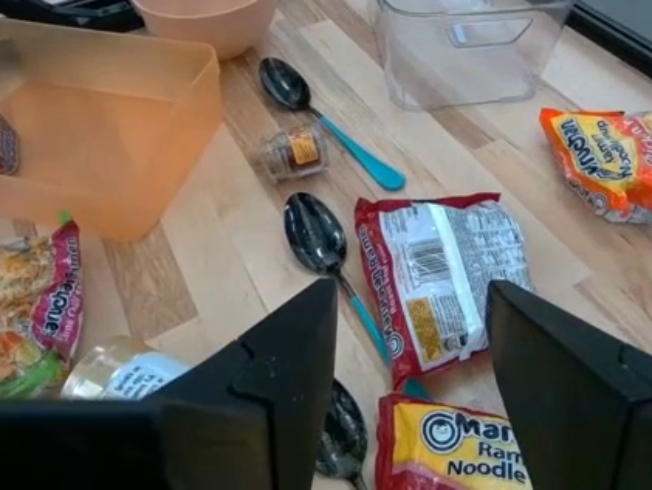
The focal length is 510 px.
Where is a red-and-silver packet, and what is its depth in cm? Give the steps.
Position in the image: (435, 276)
Edges: (430, 200), (471, 356)
Apparent size = sqrt((471 - 430)^2 + (356 - 200)^2) = 161 px
Physical size ≈ 11.1 cm
Depth = focal length * physical size / apparent size = 510 * 11.1 / 161 = 35.2 cm
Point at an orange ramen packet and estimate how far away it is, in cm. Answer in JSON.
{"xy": [631, 162], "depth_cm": 37.8}
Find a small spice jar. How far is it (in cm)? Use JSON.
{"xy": [288, 154], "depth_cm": 41.3}
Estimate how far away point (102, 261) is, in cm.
38.8
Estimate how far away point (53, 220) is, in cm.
40.1
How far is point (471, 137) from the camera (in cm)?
46.9
